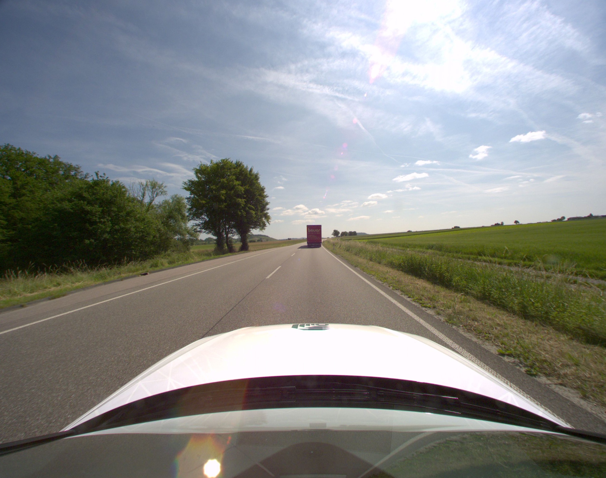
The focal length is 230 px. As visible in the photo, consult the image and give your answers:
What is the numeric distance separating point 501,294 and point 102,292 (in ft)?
36.9

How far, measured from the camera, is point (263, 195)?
33.2m

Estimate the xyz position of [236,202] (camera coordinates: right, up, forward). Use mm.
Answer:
(-8823, 4375, 28476)

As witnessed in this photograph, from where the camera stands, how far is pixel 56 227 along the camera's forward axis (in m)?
21.3

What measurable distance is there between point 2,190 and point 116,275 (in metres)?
31.6

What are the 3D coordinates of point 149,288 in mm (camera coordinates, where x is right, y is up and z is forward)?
(-5487, -1746, 7898)

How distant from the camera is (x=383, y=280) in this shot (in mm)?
8181

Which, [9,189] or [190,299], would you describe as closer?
[190,299]

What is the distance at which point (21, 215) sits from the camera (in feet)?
92.8

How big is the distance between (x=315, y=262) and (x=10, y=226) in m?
40.3

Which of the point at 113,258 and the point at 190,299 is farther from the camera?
the point at 113,258

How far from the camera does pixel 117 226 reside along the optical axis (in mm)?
23760

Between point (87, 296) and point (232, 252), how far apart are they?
24.3m

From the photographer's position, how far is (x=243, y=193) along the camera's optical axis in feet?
97.6

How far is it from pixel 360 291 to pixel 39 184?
173ft

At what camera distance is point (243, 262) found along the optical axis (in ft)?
53.7

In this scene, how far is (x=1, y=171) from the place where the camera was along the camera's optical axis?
2994 centimetres

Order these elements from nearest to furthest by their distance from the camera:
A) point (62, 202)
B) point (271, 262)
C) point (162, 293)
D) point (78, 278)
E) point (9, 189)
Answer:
point (162, 293)
point (78, 278)
point (271, 262)
point (62, 202)
point (9, 189)

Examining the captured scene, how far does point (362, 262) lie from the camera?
45.4 feet

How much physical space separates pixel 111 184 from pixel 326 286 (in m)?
34.6

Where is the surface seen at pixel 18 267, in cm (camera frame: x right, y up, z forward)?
(-2835, -287, 2224)

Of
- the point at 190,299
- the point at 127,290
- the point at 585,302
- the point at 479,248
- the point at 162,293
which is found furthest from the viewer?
the point at 479,248
